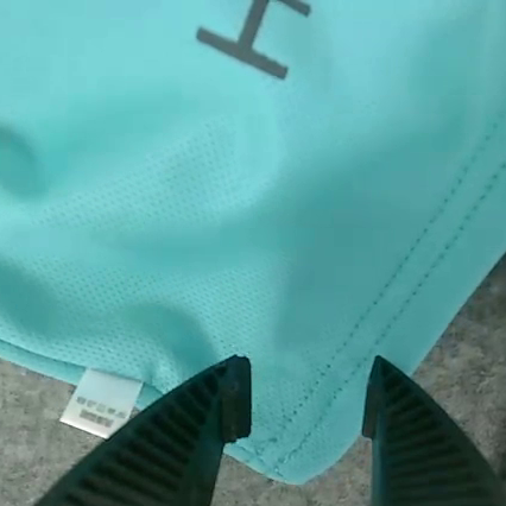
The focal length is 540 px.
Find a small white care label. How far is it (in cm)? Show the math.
Pixel: (101, 403)
Edges: (89, 432), (112, 374)
Span in pixels = √((112 − 89)² + (432 − 374)²) = 62 px
Real span ≈ 1.8 cm
Distance from the camera = focal length × real span ÷ span in pixels = 540 × 1.8 ÷ 62 = 15.7 cm
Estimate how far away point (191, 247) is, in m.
0.13
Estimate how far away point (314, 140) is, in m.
0.12
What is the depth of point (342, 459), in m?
0.17
